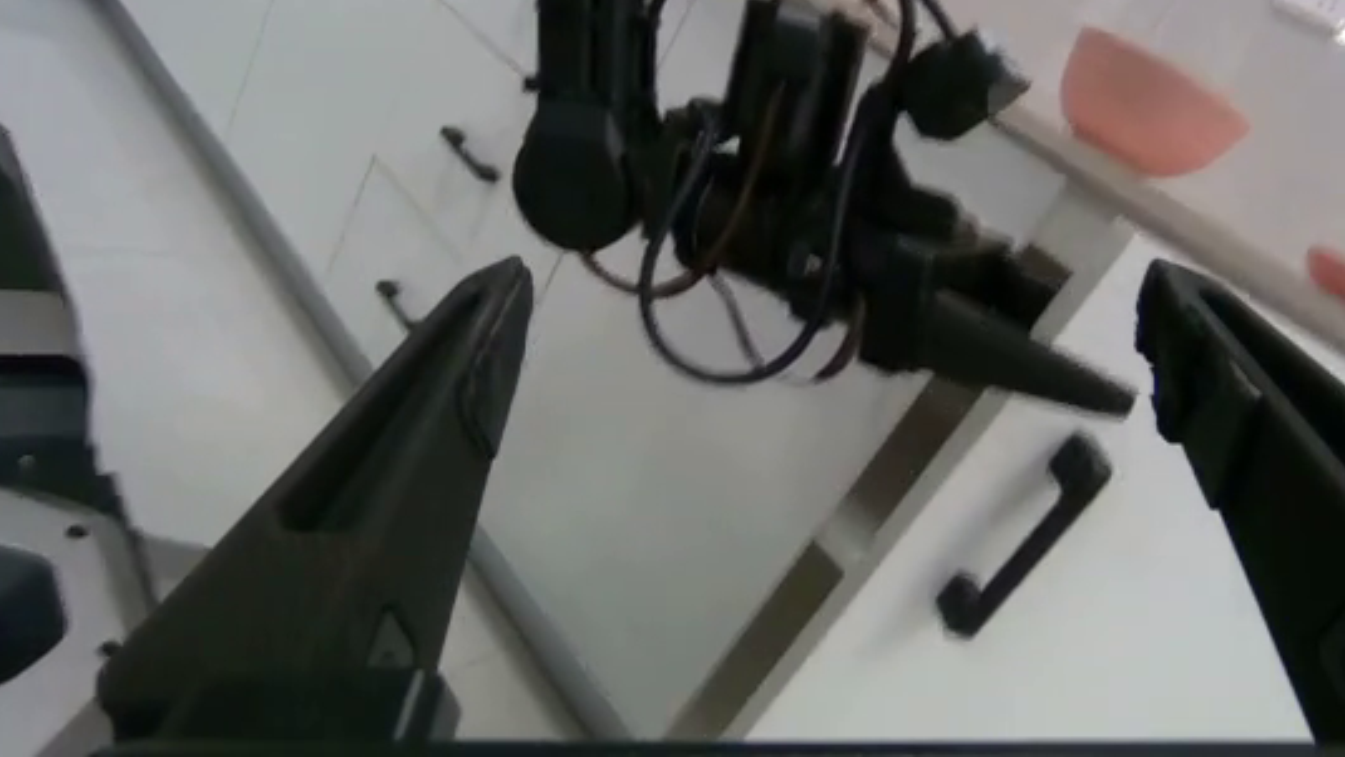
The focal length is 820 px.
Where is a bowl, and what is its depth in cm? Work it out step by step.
Pixel: (1152, 99)
Endpoints: (1067, 67), (1221, 158)
Size in the image = sqrt((1221 - 1067)^2 + (158 - 67)^2) = 179 px
Real size ≈ 13.3 cm
Depth = focal length * real size / size in the image = 820 * 13.3 / 179 = 60.9 cm
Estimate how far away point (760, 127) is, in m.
0.35
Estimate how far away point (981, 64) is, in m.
0.32
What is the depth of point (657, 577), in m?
0.80
